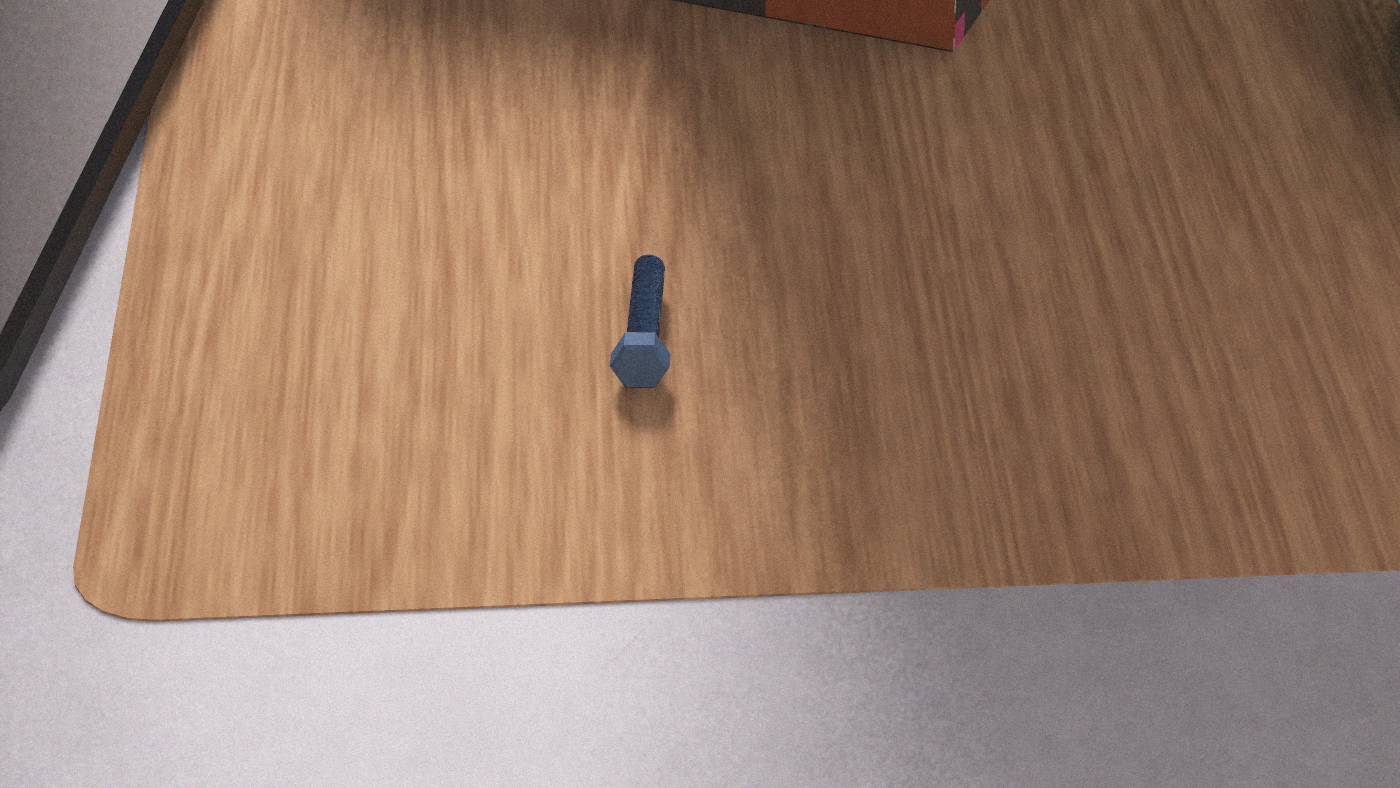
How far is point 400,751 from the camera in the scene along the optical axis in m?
0.436

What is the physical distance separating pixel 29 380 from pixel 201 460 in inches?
1.41

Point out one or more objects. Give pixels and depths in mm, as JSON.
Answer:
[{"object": "bolt", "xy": [641, 337], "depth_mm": 499}]

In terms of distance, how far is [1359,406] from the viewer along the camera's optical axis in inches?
19.50

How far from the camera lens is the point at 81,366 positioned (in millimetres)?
509

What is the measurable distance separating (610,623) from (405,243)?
0.103 metres

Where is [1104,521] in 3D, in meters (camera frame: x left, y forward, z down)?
(-0.057, 0.473, 0.018)

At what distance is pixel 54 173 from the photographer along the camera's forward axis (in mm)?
536

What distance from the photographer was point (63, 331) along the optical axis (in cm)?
51.7

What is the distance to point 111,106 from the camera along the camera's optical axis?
1.814 feet

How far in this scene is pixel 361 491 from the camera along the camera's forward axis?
48.2cm

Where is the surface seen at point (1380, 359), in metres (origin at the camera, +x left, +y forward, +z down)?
(-0.103, 0.505, -0.005)

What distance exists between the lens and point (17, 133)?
54.6 cm

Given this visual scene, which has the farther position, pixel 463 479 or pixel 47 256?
pixel 47 256

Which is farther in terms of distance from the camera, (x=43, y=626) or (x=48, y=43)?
(x=48, y=43)

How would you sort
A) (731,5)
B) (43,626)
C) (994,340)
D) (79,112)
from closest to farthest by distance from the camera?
(43,626) < (994,340) < (79,112) < (731,5)

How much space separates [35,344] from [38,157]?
0.143 ft

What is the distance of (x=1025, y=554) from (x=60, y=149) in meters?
0.178
